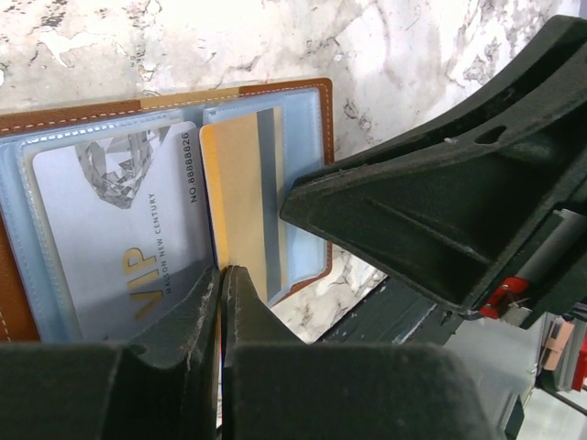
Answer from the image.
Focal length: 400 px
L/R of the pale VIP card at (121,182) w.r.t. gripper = Left.
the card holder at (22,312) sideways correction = Left: 6.1 centimetres.
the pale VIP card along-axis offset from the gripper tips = 1.3 centimetres.
